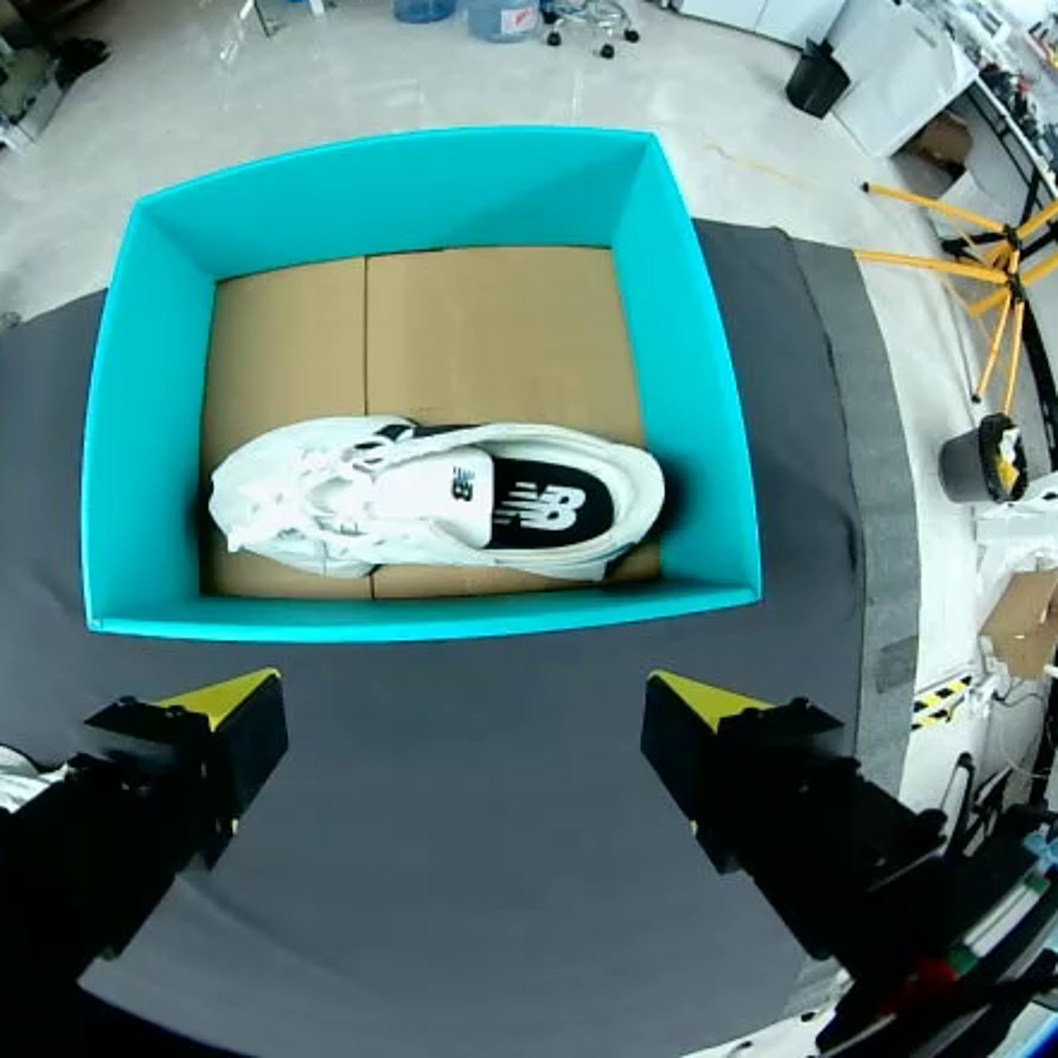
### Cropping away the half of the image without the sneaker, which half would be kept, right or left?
left

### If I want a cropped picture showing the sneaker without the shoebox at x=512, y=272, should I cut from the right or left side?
right

